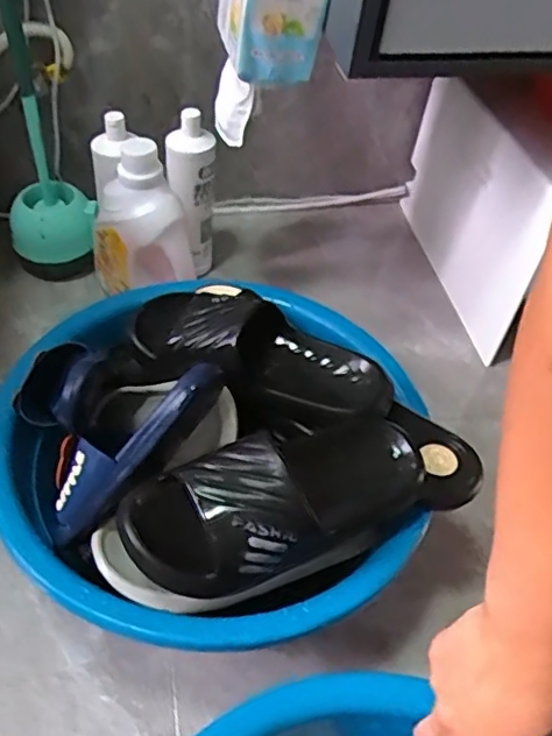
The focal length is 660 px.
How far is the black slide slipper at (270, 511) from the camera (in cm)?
54.9
